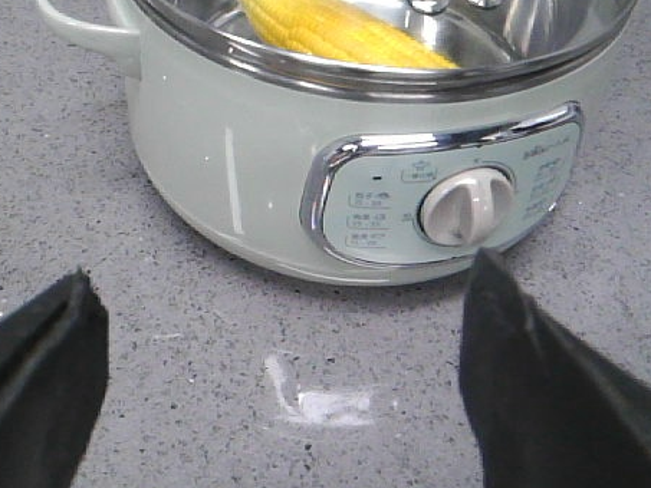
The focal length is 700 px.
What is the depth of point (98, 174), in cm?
39.8
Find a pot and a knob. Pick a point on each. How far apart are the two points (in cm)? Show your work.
Pot: pixel (331, 170), depth ~ 26.7 cm
Knob: pixel (464, 208), depth ~ 27.6 cm
Gap in the image plane ~ 5.5 cm
Depth gap = 27.6 - 26.7 = 0.9 cm
Total distance = sqrt(gap in the image plane**2 + depth gap**2) = sqrt(5.5**2 + 0.9**2) = 5.6 cm
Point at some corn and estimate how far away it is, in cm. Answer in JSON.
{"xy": [295, 16], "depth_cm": 36.0}
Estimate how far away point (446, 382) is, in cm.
31.8
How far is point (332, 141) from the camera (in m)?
0.263
